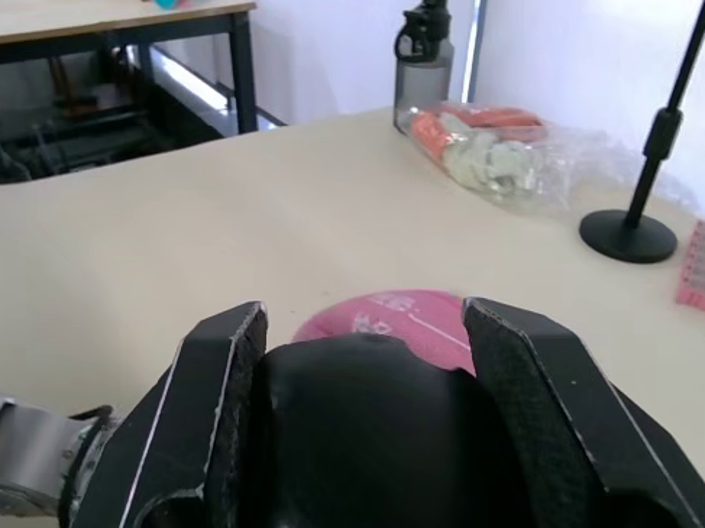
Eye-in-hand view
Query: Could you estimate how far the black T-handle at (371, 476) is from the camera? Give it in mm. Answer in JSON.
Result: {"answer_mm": 68}
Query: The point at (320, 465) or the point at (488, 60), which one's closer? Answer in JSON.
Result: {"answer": "point at (320, 465)"}
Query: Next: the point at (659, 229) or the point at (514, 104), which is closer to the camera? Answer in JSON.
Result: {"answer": "point at (659, 229)"}
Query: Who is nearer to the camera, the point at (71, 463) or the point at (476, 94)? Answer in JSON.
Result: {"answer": "point at (71, 463)"}
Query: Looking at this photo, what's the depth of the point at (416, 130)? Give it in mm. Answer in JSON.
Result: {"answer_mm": 827}
